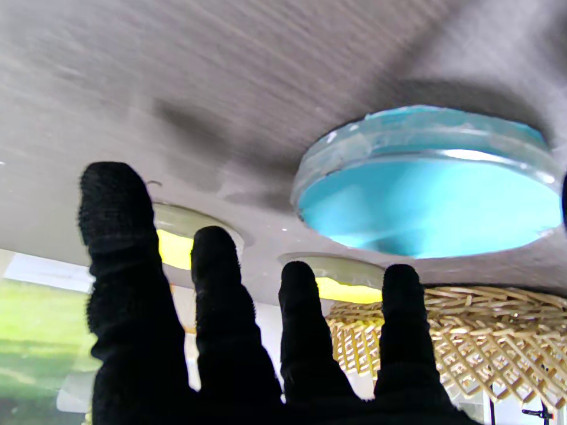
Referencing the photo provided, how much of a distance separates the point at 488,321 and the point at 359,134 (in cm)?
20.6

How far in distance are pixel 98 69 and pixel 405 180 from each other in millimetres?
92

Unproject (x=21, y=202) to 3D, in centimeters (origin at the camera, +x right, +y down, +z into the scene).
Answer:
(-18.1, -0.7, 23.0)

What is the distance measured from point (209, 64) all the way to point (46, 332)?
53.6cm

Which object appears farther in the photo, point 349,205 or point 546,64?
point 349,205

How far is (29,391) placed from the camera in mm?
432

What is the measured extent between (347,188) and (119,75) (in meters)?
0.074

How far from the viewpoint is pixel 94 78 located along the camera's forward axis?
3.74 inches

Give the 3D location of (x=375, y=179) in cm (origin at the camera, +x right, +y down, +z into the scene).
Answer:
(2.8, -1.0, 9.5)

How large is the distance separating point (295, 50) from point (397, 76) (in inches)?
0.99

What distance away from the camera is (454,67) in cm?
7.1

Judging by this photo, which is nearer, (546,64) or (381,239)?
(546,64)

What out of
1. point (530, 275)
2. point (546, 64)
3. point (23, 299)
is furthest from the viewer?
point (23, 299)

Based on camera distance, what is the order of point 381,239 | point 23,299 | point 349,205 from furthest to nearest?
point 23,299
point 381,239
point 349,205

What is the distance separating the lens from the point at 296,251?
23.5 cm

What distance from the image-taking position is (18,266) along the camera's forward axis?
1.594 feet

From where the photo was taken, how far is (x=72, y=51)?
86 mm

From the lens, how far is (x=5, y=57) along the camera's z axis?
0.092 m

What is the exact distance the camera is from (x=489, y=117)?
0.082 meters

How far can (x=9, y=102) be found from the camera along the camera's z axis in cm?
11.3

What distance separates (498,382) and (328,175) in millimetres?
198

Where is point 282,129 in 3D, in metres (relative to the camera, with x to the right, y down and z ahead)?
(0.000, -0.026, 0.102)

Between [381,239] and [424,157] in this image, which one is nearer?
[424,157]
